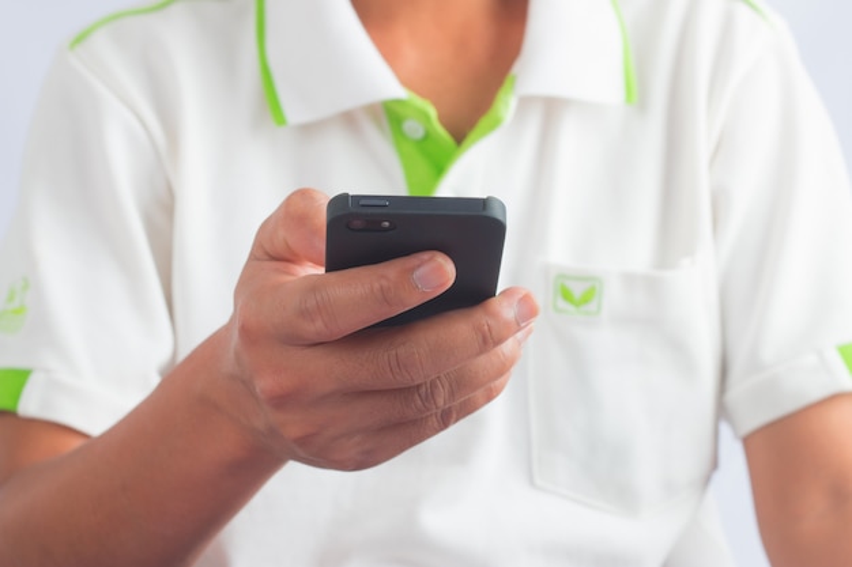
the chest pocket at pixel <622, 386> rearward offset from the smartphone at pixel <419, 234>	8 inches.
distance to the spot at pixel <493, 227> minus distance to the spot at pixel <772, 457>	-8 inches.
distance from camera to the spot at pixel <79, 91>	35 inches.
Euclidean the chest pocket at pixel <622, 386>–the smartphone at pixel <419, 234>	9 inches.
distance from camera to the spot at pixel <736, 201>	35 inches.
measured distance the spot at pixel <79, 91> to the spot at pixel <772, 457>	14 inches.
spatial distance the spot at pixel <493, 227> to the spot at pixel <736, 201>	10 inches.
